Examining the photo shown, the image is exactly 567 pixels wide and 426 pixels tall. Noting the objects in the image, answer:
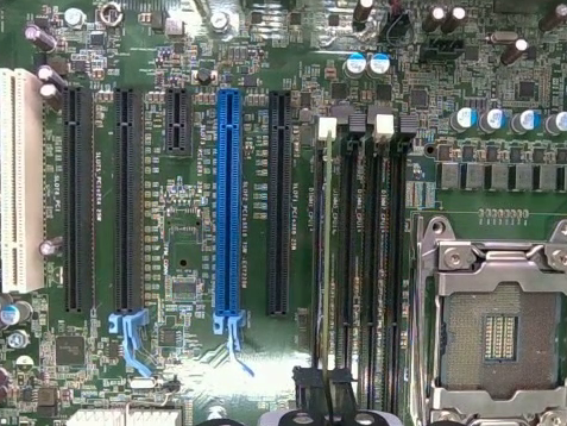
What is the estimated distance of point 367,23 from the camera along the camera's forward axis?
19.6 centimetres

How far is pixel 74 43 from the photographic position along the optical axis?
19.7cm

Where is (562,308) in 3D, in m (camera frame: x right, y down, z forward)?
(0.120, 0.041, 0.193)

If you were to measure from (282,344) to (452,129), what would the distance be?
0.116 metres

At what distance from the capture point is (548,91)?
19.5 cm

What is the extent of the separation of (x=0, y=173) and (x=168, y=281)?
2.98 inches

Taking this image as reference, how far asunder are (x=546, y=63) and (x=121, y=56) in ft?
0.582

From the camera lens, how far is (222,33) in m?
0.196

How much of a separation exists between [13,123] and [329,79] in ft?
0.410

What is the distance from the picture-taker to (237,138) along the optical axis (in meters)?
0.190

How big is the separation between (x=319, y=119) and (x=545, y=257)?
11.1cm

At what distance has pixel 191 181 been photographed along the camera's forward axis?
19.7 cm

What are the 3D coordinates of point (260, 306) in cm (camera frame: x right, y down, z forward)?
(-0.9, 3.9, 19.7)

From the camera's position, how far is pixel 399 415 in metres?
0.194

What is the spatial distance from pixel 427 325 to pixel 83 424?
14.7cm

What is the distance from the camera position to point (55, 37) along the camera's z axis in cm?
19.7

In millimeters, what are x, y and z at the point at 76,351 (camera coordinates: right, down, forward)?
(-87, 58, 197)

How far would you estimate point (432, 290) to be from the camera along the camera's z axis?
0.194m
